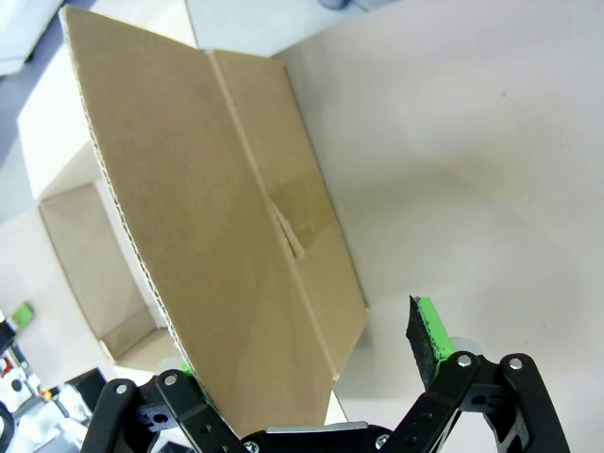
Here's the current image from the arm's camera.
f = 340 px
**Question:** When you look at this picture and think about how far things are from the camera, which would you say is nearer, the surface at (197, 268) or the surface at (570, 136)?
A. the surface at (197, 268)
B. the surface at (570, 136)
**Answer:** A

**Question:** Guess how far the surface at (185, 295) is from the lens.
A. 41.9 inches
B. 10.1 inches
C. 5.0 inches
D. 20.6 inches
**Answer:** C

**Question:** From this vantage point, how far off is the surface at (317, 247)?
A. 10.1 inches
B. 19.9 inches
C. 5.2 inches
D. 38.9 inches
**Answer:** A

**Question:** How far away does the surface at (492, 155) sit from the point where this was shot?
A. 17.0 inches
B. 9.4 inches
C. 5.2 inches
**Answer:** B

